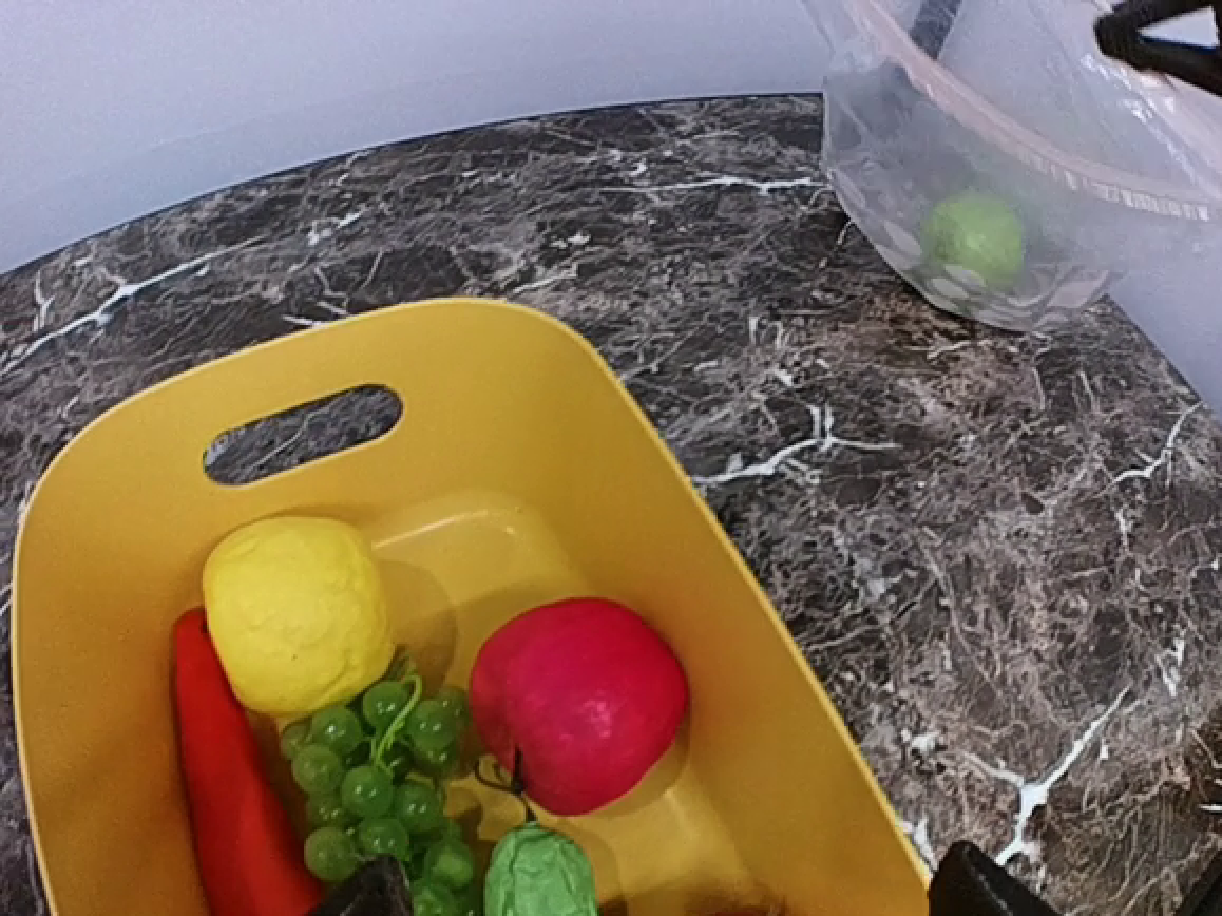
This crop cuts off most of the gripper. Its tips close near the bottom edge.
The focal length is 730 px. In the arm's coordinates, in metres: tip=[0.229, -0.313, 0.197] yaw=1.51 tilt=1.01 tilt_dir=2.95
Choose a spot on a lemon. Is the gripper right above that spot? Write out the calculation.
Lemon: pixel (298, 613)
Spot straight below the gripper: (586, 914)
Offset right in the picture ≈ -0.102 m
Offset up in the picture ≈ 0.088 m
Picture right, in the arm's axes = (cos(yaw), sin(yaw)) = (cos(1.51), sin(1.51)) = (0.061, 0.998)
Picture up, in the arm's axes = (-sin(yaw), cos(yaw)) = (-0.998, 0.061)
Move = offset right × picture right + offset up × picture up = -0.102 × (0.061, 0.998) + 0.088 × (-0.998, 0.061) = (-0.094, -0.096) m
Target = tip + move = (0.229, -0.313) + (-0.094, -0.096) = (0.135, -0.409) m
Length of the move = √((-0.094)² + (-0.096)²) = 0.134 m
Lined up (within 0.02 m)? 0.134 ≥ 0.02, so no
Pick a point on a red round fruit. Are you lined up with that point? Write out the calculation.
Red round fruit: pixel (579, 691)
Spot straight below the gripper: (586, 914)
Offset right in the picture ≈ -0.006 m
Offset up in the picture ≈ 0.069 m
Picture right, in the arm's axes = (cos(yaw), sin(yaw)) = (cos(1.51), sin(1.51)) = (0.061, 0.998)
Picture up, in the arm's axes = (-sin(yaw), cos(yaw)) = (-0.998, 0.061)
Move = offset right × picture right + offset up × picture up = -0.006 × (0.061, 0.998) + 0.069 × (-0.998, 0.061) = (-0.069, -0.002) m
Target = tip + move = (0.229, -0.313) + (-0.069, -0.002) = (0.160, -0.315) m
Length of the move = √((-0.069)² + (-0.002)²) = 0.069 m
Lined up (within 0.02 m)? 0.069 ≥ 0.02, so no
